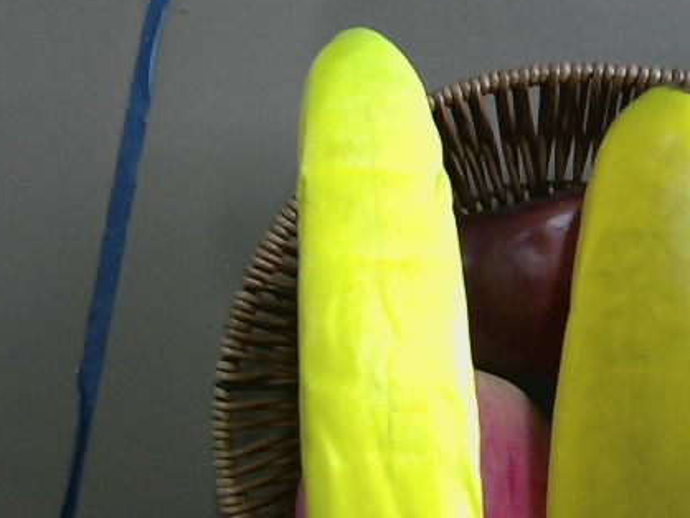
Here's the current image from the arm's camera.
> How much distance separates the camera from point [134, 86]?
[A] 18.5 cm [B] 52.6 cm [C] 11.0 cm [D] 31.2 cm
D
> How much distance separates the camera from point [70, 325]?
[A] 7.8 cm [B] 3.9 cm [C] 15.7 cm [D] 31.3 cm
D
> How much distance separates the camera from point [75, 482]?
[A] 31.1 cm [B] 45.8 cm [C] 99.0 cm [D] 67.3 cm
A
